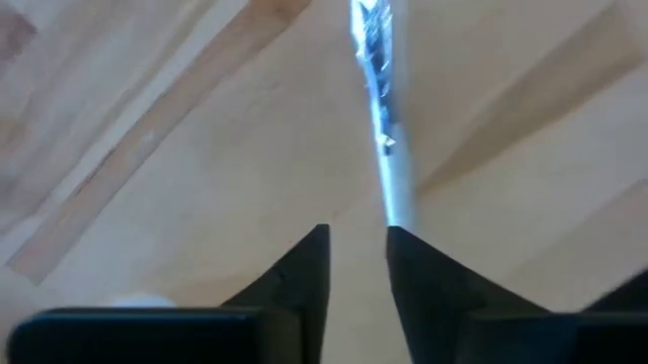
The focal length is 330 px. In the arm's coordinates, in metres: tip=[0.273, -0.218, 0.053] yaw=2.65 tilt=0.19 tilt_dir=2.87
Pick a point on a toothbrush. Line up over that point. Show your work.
Toothbrush: pixel (384, 121)
Where the gripper would land: (328, 193)
Gap right in the picture ≈ 0.025 m
Gap up in the picture ≈ 0.034 m
Picture right, in the arm's axes = (cos(yaw), sin(yaw)) = (cos(2.65), sin(2.65)) = (-0.882, 0.472)
Picture up, in the arm's axes = (-sin(yaw), cos(yaw)) = (-0.472, -0.882)
Move = gap right × picture right + gap up × picture up = 0.025 × (-0.882, 0.472) + 0.034 × (-0.472, -0.882) = (-0.038, -0.018) m
Target = tip + move = (0.273, -0.218) + (-0.038, -0.018) = (0.235, -0.236) m
Length of the move = √((-0.038)² + (-0.018)²) = 0.042 m
Lined up already (within 0.02 m)? 0.042 ≥ 0.02, so no
